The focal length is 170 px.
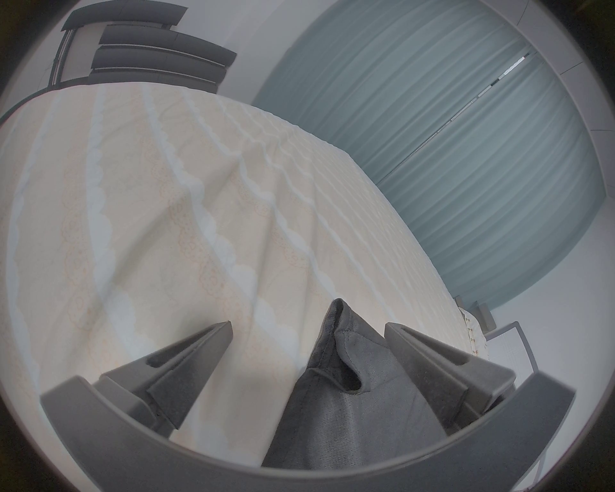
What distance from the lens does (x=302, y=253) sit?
0.540ft

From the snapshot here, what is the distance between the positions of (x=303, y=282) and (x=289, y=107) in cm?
184.6

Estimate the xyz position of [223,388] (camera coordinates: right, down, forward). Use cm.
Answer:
(-4.4, 7.5, 6.5)

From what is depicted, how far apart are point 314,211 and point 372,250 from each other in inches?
5.47

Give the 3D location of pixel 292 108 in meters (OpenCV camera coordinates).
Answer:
(-0.139, -1.343, 1.332)

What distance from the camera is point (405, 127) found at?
981mm

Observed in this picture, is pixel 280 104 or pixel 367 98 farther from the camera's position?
pixel 280 104

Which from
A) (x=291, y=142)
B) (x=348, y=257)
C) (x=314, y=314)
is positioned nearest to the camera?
(x=314, y=314)

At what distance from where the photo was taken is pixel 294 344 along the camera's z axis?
106mm

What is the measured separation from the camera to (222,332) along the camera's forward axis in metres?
0.076

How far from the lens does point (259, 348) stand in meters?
0.091

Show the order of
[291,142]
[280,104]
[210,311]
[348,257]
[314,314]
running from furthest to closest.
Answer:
[280,104] > [291,142] > [348,257] > [314,314] > [210,311]

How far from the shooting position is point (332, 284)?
0.171 m

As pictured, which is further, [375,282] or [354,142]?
[354,142]

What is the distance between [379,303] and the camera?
0.211 meters

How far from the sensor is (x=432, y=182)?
1037 millimetres

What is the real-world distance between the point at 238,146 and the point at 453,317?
104.1 cm

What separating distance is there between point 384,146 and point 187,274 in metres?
1.469

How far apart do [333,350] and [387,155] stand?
1426 millimetres

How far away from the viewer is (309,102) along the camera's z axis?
123.6 cm

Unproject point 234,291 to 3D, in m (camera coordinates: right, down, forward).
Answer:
(-0.047, 0.030, 0.101)

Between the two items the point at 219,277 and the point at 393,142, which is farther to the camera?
the point at 393,142

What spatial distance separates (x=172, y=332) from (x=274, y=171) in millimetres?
219
